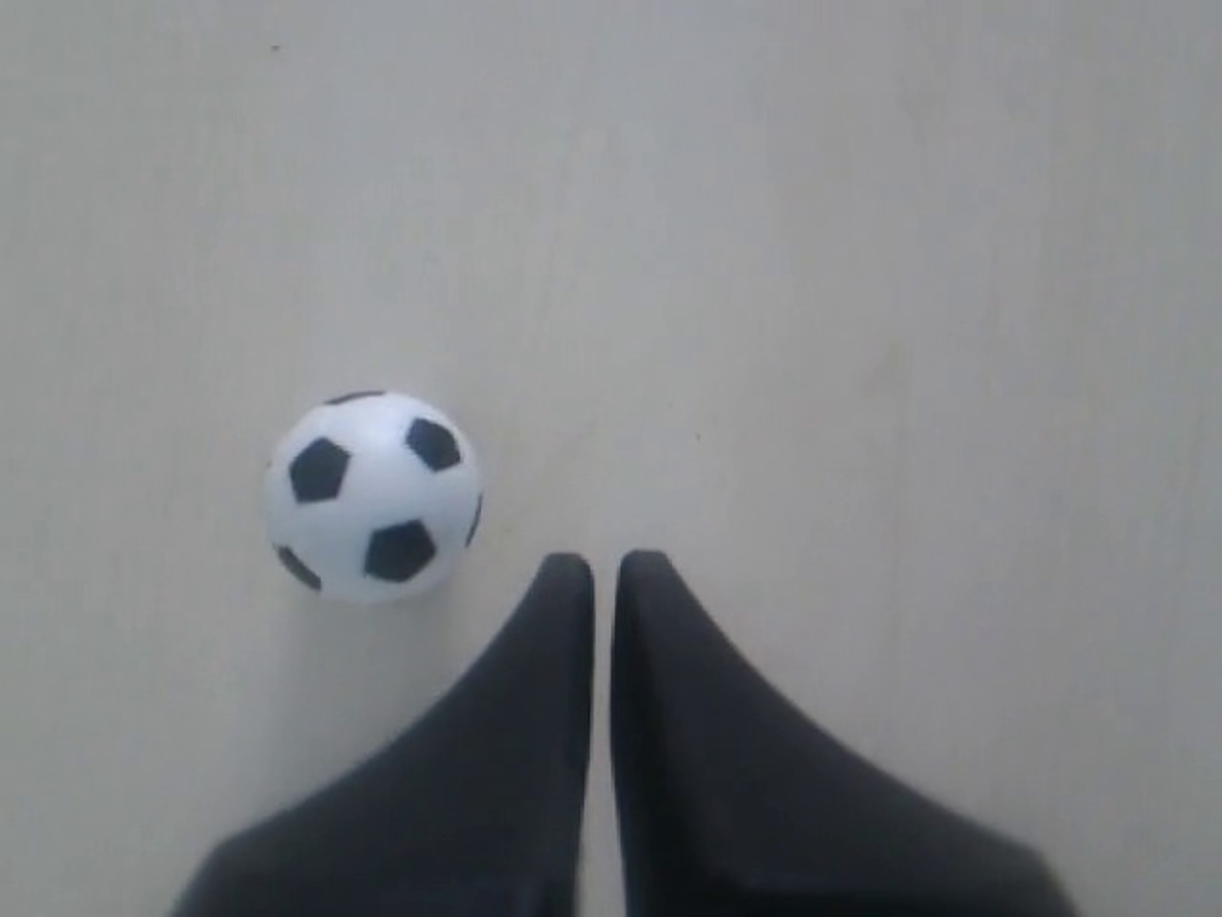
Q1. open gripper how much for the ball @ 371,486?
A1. 1.3 inches

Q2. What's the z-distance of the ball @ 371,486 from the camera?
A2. 5.5 inches

